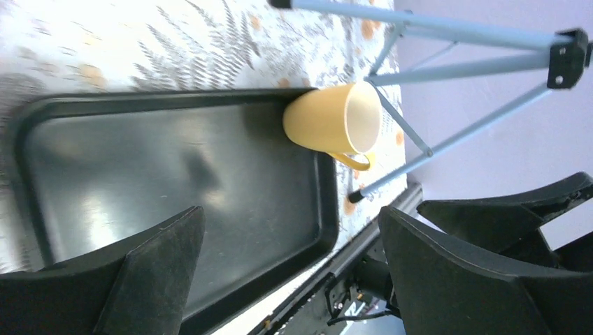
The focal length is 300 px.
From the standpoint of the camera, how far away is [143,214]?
0.883 feet

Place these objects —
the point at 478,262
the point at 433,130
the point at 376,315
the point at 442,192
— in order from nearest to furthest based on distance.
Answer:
1. the point at 478,262
2. the point at 376,315
3. the point at 433,130
4. the point at 442,192

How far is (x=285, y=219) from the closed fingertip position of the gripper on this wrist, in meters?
0.261

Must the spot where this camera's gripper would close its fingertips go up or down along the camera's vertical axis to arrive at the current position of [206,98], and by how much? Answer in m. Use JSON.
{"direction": "up", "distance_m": 0.087}

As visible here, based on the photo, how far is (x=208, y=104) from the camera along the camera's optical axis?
303mm

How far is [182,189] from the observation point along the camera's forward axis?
0.295 metres

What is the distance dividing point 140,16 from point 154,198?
0.159m

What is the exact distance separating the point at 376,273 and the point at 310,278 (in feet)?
0.411

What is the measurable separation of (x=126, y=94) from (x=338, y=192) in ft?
1.125

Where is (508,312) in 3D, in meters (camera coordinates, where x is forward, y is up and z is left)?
(0.061, -0.029, -0.043)

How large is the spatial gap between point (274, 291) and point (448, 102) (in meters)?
0.537

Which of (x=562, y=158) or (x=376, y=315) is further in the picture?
(x=562, y=158)

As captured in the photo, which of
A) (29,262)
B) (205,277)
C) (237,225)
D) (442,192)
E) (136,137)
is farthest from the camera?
(442,192)

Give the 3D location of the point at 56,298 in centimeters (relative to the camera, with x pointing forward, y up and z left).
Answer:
(5.6, -2.4, 4.6)

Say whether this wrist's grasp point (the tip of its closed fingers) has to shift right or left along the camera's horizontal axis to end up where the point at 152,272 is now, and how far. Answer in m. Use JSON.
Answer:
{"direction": "left", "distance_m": 0.044}

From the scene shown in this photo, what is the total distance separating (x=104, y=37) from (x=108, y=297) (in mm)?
239

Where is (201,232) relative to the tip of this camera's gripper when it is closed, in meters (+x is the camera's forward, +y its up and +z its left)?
(-0.006, -0.011, 0.044)

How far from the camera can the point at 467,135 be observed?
38.3 centimetres

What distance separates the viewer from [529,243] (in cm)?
23.5

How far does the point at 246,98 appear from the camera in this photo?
12.80 inches

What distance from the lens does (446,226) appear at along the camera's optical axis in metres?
0.260

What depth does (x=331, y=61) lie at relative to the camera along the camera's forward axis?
1.481 feet

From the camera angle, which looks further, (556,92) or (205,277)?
(556,92)

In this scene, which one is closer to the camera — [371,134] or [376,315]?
[371,134]

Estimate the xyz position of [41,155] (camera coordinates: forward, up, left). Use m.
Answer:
(0.213, 0.011, 0.184)

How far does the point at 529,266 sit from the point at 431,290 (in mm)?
30

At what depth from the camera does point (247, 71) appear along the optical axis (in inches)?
13.43
